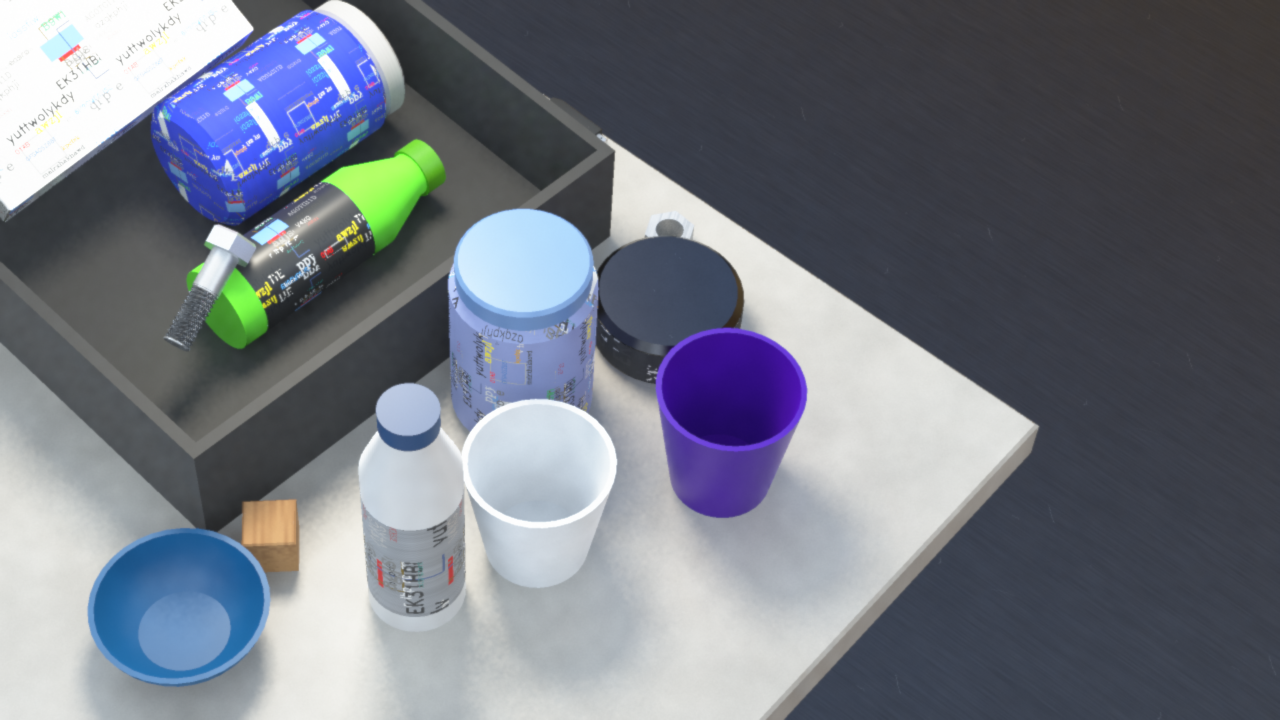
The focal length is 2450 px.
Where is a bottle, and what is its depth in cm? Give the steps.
Pixel: (413, 513)
Endpoints: (361, 508), (464, 506)
Span in the image = √((464 - 361)² + (508 - 506)²) = 103 px
True span ≈ 5.0 cm
Depth = focal length × true span / span in the image = 2450 × 5.0 / 103 = 118.9 cm
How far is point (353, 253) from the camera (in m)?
1.361
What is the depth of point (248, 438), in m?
1.253
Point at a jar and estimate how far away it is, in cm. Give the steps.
Pixel: (277, 111)
Endpoints: (172, 181), (385, 39)
Span in the image = √((385 - 172)² + (181 - 39)²) = 256 px
True span ≈ 14.7 cm
Depth = focal length × true span / span in the image = 2450 × 14.7 / 256 = 140.7 cm
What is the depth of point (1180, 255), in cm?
266.7
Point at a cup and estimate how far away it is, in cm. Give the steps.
Pixel: (538, 484)
Endpoints: (499, 573), (560, 402)
Span in the image = √((560 - 499)² + (573 - 402)²) = 182 px
True span ≈ 9.5 cm
Depth = focal length × true span / span in the image = 2450 × 9.5 / 182 = 127.9 cm
